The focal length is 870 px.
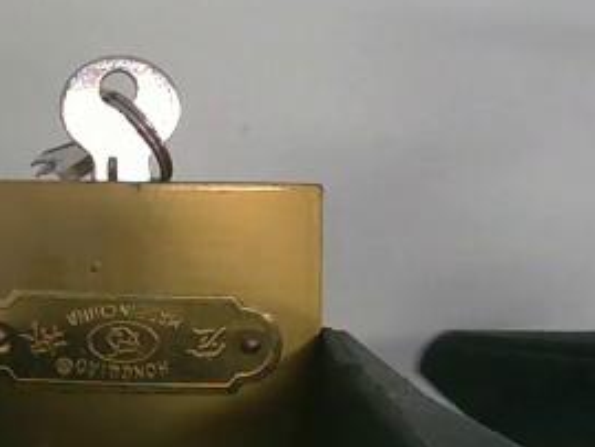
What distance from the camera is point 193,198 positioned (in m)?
0.135

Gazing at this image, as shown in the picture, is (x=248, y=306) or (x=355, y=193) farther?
(x=355, y=193)

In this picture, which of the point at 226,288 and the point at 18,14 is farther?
the point at 18,14

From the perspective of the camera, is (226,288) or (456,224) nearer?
(226,288)

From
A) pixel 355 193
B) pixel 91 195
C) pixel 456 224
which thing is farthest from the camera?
pixel 456 224

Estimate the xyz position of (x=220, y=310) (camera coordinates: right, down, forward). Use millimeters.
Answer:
(-12, 14, 135)

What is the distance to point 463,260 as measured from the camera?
0.397m

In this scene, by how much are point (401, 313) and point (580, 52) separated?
18.3 centimetres

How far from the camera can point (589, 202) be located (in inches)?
18.10

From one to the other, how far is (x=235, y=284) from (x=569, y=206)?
34.3 cm

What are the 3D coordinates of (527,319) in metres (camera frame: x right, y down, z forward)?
(0.104, 0.045, 0.421)

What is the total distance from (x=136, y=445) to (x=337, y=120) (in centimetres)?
24.0

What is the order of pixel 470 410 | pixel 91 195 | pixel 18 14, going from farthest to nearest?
1. pixel 18 14
2. pixel 470 410
3. pixel 91 195

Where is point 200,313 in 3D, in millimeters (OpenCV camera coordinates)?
(-15, 14, 135)

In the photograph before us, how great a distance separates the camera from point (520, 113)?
0.431m

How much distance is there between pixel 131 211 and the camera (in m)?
0.133

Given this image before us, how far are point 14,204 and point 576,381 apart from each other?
0.508ft

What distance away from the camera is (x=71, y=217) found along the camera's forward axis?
0.131m

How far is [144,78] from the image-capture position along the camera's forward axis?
5.70 inches

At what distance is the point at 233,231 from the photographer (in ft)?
0.447

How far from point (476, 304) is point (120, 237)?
289 mm

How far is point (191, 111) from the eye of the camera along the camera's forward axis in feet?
1.027

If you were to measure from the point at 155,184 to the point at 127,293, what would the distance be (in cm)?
1.7
